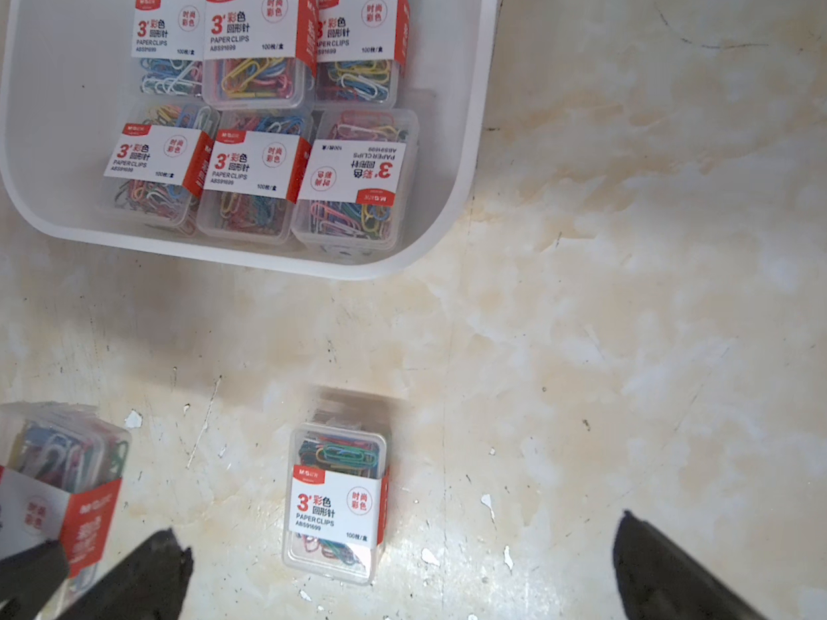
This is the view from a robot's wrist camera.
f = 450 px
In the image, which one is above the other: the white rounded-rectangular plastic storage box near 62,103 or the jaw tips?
the white rounded-rectangular plastic storage box near 62,103

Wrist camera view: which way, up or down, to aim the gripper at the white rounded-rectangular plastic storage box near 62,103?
up

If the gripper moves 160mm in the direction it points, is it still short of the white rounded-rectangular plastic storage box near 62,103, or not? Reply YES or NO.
YES

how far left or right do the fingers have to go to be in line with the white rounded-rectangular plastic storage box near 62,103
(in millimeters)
left by 198mm

